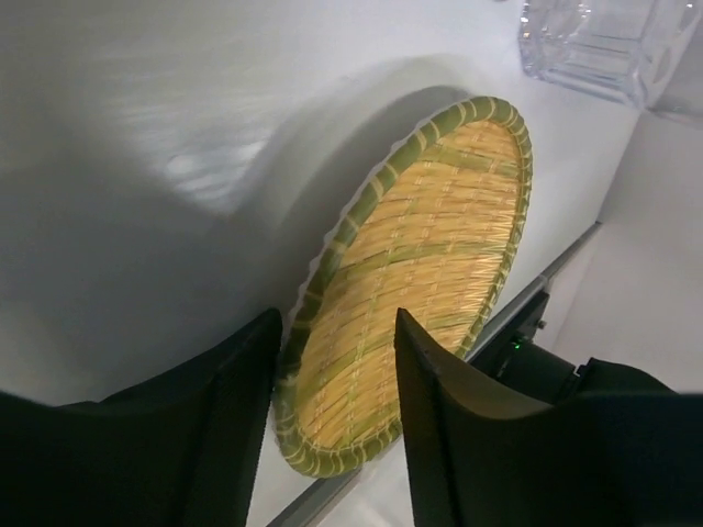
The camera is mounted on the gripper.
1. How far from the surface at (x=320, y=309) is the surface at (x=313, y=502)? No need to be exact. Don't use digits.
Sixteen centimetres
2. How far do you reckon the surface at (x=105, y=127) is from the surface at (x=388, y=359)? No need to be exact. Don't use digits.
Sixteen centimetres
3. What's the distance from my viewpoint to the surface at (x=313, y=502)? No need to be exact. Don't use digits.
Twenty-four centimetres
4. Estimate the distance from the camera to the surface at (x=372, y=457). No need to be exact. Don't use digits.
Twenty-two centimetres
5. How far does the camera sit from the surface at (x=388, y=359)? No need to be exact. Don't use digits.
Twenty-one centimetres
